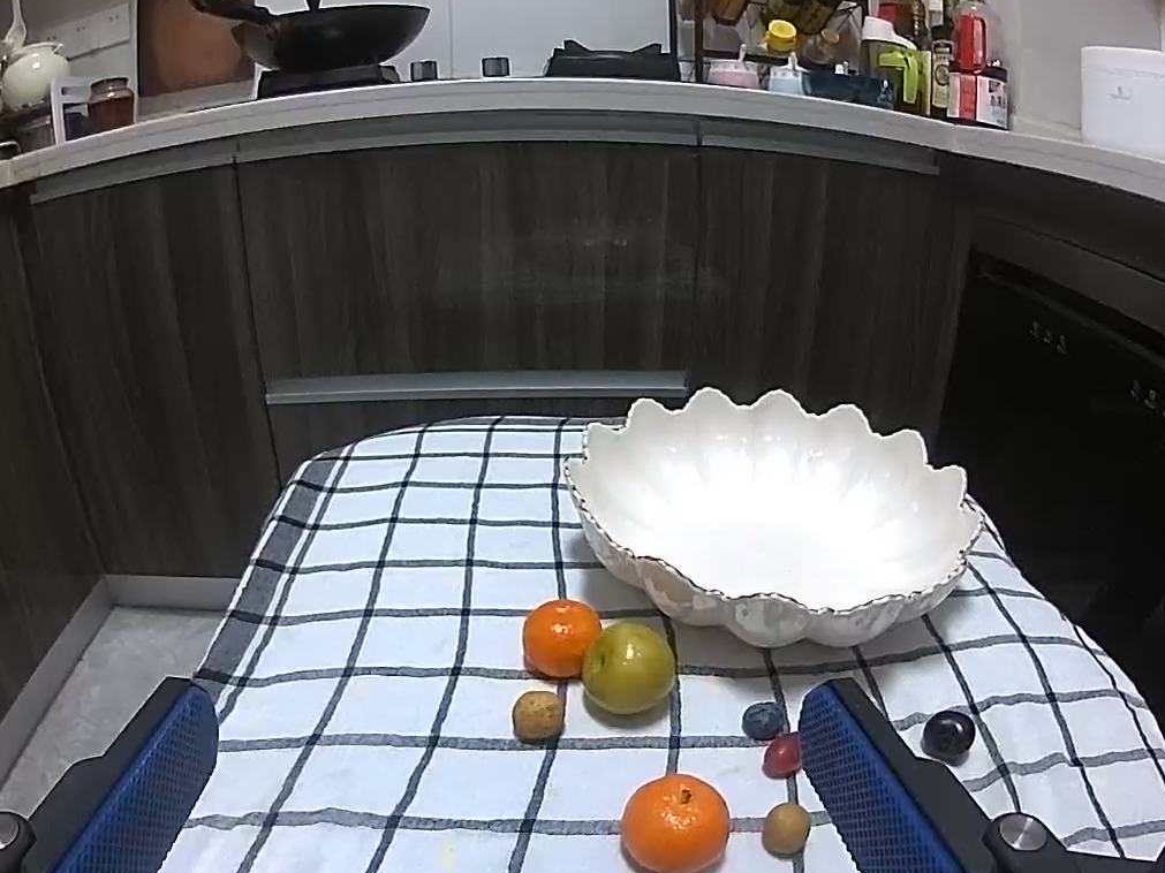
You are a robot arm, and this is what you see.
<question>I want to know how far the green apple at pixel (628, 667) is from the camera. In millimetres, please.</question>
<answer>It's 340 mm away.</answer>
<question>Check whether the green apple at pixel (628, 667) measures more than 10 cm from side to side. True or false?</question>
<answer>false</answer>
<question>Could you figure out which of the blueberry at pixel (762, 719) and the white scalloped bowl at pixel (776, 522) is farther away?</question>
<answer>The white scalloped bowl sits farther back.</answer>
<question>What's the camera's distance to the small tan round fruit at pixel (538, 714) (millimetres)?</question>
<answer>Estimated at 338 mm.</answer>
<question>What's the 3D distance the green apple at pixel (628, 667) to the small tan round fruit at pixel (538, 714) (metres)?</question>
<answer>They're about 0.050 m apart.</answer>
